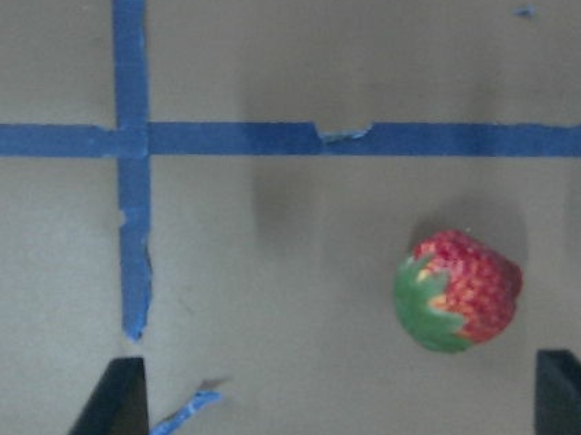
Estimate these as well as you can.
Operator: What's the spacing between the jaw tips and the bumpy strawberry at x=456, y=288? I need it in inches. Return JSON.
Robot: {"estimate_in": 1.4}
